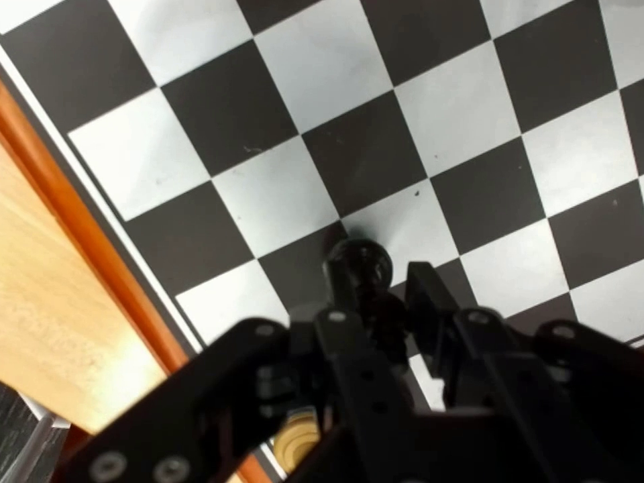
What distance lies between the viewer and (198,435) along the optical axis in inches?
3.43

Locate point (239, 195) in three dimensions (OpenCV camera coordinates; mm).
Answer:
(-33, -19, 197)

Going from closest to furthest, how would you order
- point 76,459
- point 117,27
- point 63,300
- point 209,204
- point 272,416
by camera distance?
point 76,459 < point 272,416 < point 117,27 < point 209,204 < point 63,300

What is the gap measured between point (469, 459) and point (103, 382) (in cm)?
21.2

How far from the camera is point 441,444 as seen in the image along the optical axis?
86mm

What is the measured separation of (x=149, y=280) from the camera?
0.206m

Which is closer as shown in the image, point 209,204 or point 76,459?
point 76,459

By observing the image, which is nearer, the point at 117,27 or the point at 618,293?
the point at 117,27

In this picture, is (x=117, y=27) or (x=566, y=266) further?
(x=566, y=266)

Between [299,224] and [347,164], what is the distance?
31 mm

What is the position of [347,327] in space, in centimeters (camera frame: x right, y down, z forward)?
(0.6, 2.1, 12.2)

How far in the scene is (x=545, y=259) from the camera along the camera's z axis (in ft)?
0.734

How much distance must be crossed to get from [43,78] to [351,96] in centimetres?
11.3

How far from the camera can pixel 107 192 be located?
0.190 metres

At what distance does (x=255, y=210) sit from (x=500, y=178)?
0.101 meters

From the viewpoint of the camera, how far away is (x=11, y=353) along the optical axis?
9.20 inches

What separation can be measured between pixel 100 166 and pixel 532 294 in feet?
0.636

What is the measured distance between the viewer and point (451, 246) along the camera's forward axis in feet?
0.710

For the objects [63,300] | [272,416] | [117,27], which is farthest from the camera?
[63,300]

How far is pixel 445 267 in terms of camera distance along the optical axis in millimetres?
219

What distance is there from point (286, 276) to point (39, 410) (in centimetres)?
119.2

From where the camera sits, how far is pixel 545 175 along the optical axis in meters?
0.209

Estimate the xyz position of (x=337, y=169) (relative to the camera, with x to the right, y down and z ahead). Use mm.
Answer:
(6, -29, 198)
